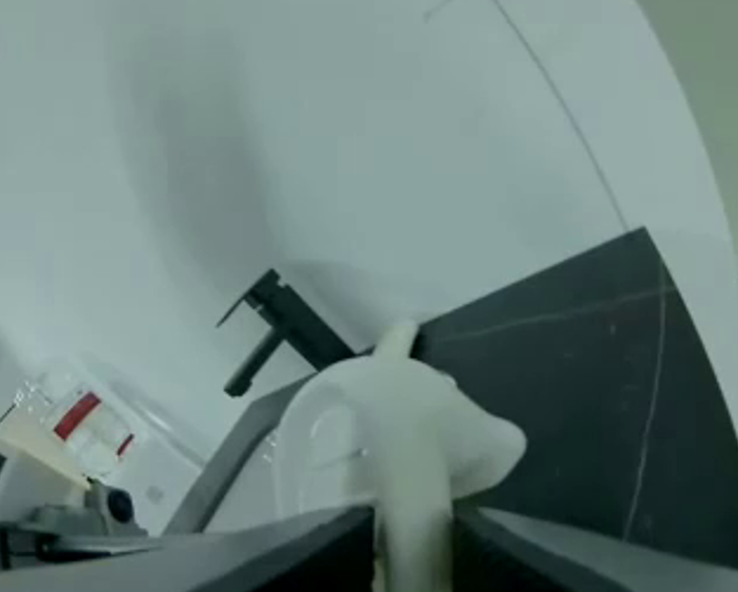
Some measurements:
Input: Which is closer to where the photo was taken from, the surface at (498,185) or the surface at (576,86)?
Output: surface at (576,86)
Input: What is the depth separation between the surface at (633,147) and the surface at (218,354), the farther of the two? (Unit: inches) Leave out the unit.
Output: 17.5
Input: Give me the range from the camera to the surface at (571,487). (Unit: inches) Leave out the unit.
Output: 5.9
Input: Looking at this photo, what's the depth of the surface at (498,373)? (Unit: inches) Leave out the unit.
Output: 10.5
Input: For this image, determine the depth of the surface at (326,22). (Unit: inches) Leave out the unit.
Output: 11.2
